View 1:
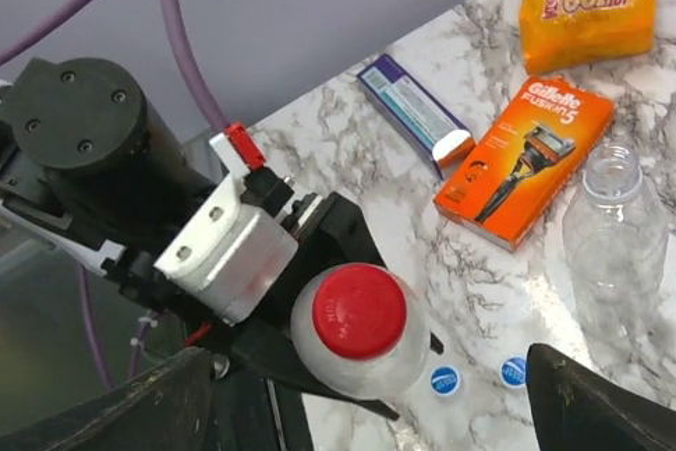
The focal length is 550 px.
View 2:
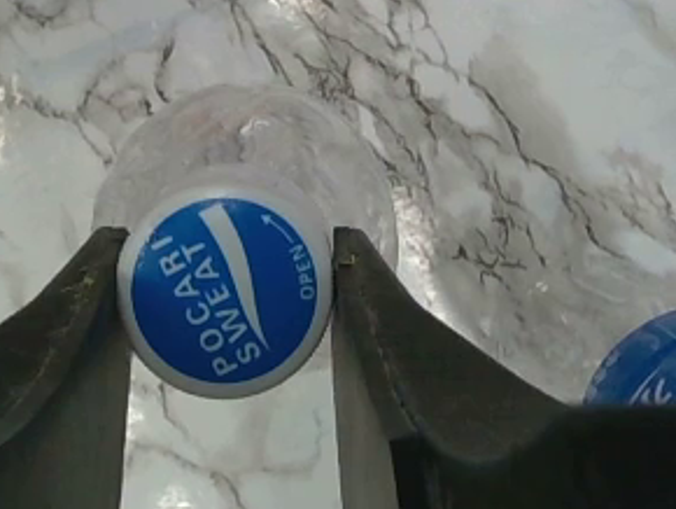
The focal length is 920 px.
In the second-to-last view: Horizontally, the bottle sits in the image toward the right.
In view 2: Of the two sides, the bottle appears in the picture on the left.
